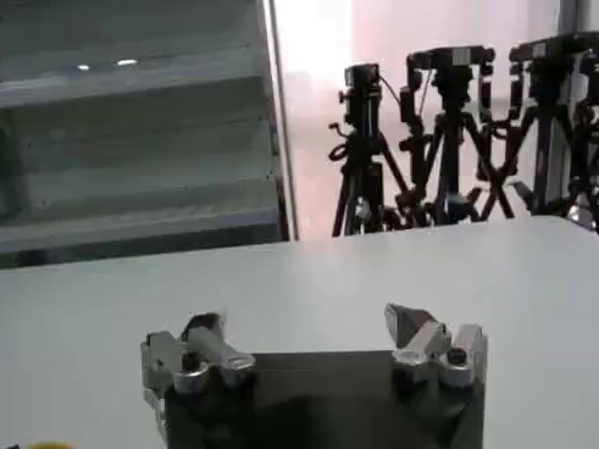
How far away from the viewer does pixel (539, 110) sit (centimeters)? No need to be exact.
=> About 114 centimeters
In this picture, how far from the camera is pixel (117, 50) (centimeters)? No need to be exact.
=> About 131 centimeters
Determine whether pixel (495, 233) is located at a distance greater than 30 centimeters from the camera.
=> Yes
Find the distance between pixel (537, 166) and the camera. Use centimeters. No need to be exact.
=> About 118 centimeters
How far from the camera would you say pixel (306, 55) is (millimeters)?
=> About 1341 millimeters
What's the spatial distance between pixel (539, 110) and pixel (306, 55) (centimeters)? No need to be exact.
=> About 73 centimeters
